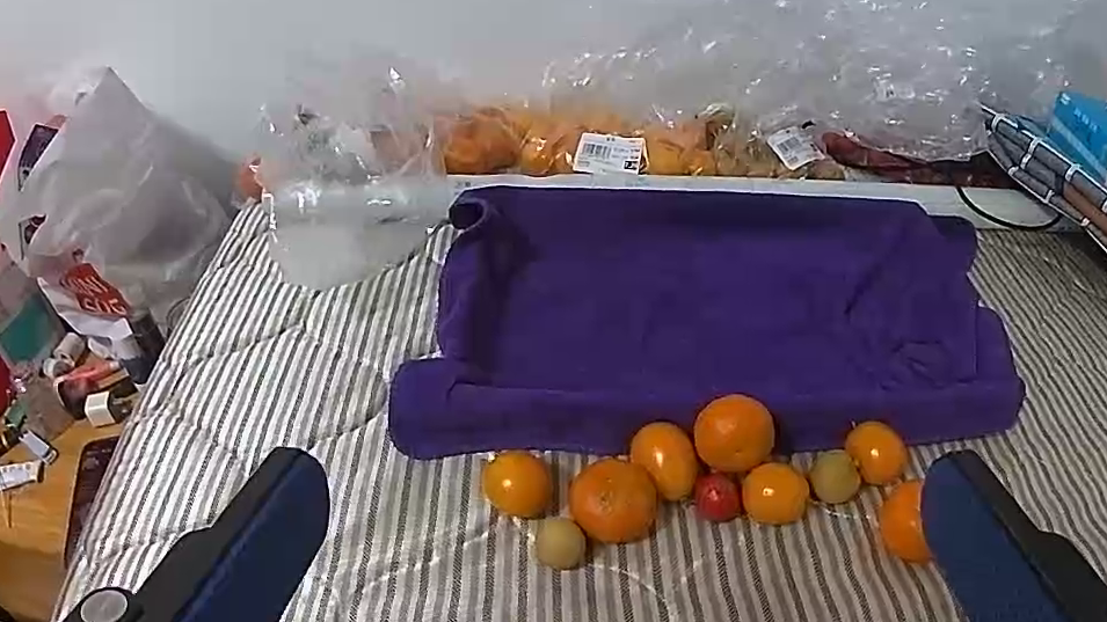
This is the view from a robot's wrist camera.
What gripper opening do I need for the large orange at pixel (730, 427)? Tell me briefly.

Somewhere near 0.039 m.

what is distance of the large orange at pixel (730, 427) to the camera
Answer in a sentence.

It's roughly 0.337 m from the lens.

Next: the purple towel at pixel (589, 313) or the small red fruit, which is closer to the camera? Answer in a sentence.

The small red fruit sits closer.

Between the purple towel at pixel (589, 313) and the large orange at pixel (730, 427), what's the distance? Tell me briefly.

Best guess: 0.154 m.

